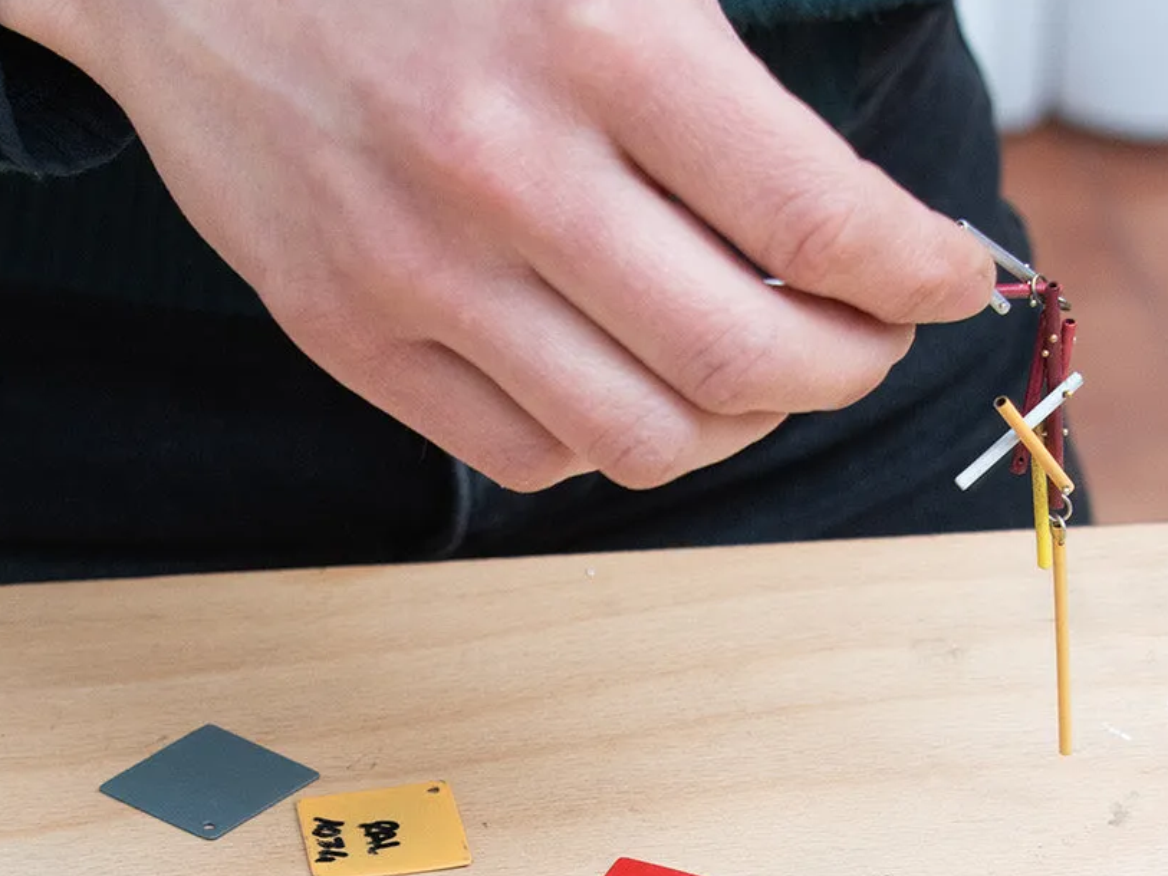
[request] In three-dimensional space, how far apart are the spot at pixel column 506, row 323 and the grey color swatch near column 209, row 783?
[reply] 10.2 cm
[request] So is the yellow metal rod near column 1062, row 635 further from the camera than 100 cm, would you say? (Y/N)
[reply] N
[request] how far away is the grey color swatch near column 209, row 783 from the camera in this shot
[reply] 48.5 cm
